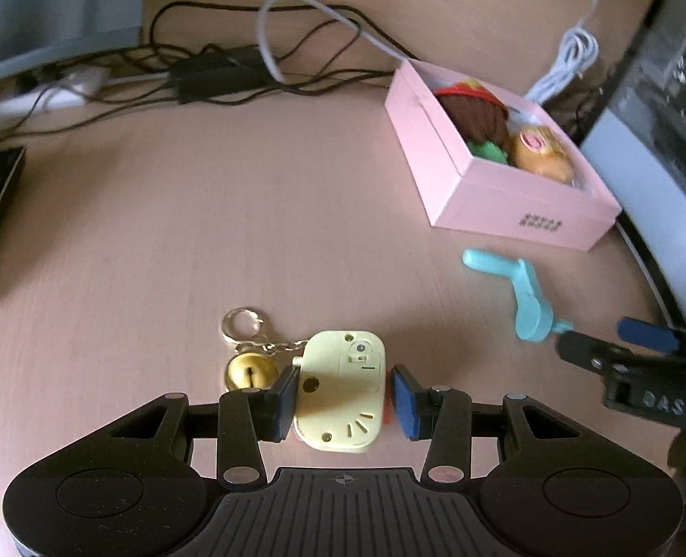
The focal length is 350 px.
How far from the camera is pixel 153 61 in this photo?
1.018 feet

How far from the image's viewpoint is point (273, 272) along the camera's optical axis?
20.2 centimetres

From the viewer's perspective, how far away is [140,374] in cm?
14.9

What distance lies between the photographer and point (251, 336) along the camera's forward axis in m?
0.176

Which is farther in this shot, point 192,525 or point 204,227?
point 204,227

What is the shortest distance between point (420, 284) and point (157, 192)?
0.629 ft

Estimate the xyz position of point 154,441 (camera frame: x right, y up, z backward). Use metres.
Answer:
(-0.043, -0.036, -0.065)

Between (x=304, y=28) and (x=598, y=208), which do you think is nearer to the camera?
(x=598, y=208)

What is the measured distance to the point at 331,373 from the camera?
13.6 centimetres

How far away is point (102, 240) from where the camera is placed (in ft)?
0.610

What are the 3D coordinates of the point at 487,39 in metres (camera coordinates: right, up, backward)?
(0.184, 0.310, -0.346)

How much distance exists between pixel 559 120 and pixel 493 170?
35.4cm

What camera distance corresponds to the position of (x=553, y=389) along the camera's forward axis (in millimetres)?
200

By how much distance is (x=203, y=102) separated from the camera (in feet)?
0.983

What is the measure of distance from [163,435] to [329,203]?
0.662 feet

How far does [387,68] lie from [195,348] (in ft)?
1.284

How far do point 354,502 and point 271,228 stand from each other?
18.9cm

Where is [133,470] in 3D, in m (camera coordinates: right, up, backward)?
(-0.043, -0.038, -0.054)

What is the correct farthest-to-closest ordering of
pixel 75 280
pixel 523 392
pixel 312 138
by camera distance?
pixel 312 138
pixel 523 392
pixel 75 280

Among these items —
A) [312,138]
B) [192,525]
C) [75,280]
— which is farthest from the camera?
[312,138]

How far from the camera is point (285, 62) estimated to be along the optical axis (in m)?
0.355

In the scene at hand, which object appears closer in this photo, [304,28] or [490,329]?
[490,329]

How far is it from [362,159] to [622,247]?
1.163 ft
